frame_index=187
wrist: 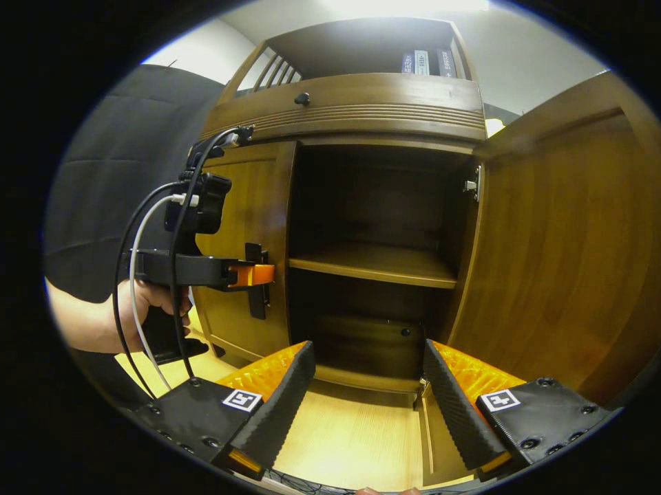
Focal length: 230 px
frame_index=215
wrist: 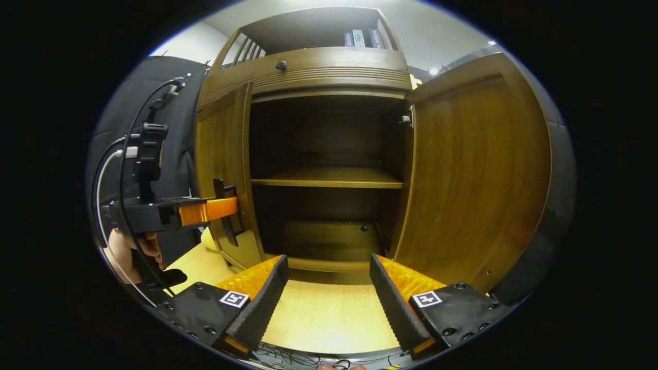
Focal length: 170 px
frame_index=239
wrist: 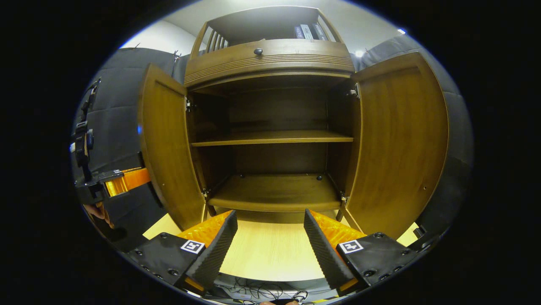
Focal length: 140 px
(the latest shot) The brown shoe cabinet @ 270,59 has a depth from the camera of 11.4 inches.
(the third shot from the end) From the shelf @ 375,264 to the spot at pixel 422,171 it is 14.6 inches.
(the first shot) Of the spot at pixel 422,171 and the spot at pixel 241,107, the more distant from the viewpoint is the spot at pixel 422,171.
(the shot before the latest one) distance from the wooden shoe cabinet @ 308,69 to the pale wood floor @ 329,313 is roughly 27.0 inches
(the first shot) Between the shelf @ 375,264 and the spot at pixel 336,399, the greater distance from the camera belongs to the spot at pixel 336,399.
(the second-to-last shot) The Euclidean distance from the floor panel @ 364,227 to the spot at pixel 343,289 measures 11.9 inches.
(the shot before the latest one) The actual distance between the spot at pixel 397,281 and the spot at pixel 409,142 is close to 11.4 inches.
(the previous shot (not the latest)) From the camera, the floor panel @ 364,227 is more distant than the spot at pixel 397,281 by 22.2 inches.
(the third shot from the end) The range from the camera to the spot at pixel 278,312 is 14.4 inches.
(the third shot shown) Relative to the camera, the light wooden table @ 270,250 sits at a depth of 13.9 inches.
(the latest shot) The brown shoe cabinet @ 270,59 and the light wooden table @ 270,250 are 26.5 inches apart.
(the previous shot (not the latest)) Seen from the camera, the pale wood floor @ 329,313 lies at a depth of 12.9 inches.
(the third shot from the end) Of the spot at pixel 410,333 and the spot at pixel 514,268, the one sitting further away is the spot at pixel 410,333.
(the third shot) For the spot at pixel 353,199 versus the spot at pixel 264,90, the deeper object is the spot at pixel 264,90.
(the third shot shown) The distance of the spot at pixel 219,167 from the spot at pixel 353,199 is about 23.2 inches.
